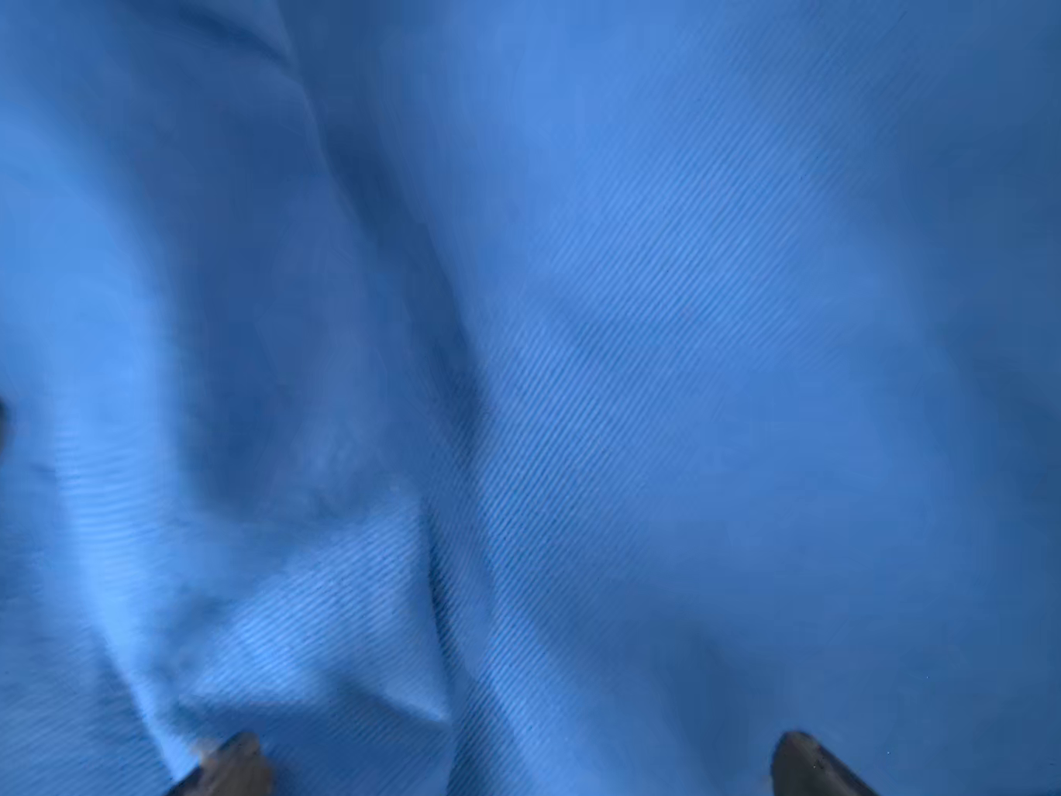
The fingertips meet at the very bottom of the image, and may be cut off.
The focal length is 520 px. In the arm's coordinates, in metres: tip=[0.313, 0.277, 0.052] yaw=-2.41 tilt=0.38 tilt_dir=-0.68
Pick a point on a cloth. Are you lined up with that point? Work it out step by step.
Cloth: at (611, 385)
Spot straight below the gripper: (524, 723)
Offset right in the image ≈ 0.016 m
Offset up in the image ≈ 0.065 m
Image right, in the arm's axes = (cos(yaw), sin(yaw)) = (cos(-2.41), sin(-2.41)) = (-0.744, -0.668)
Image up, in the arm's axes = (-sin(yaw), cos(yaw)) = (0.668, -0.744)
Move = offset right × image right + offset up × image up = 0.016 × (-0.744, -0.668) + 0.065 × (0.668, -0.744) = (0.032, -0.059) m
Target = tip + move = (0.313, 0.277) + (0.032, -0.059) = (0.345, 0.218) m
Length of the move = √(0.032² + (-0.059)²) = 0.067 m
Lined up (within 0.02 m)? 0.067 ≥ 0.02, so no
